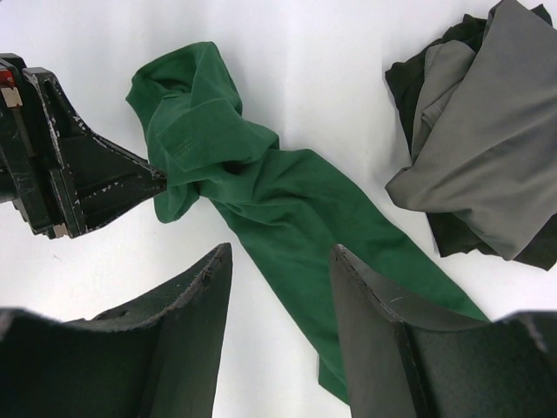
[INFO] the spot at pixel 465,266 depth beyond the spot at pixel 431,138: 6.1 cm.
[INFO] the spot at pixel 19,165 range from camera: 18.3 cm.
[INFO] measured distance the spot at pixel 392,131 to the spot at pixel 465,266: 17.2 cm.
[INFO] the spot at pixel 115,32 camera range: 40.4 cm.
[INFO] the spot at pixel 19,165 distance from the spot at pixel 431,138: 31.4 cm.
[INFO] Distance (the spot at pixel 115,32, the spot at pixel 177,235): 25.5 cm.
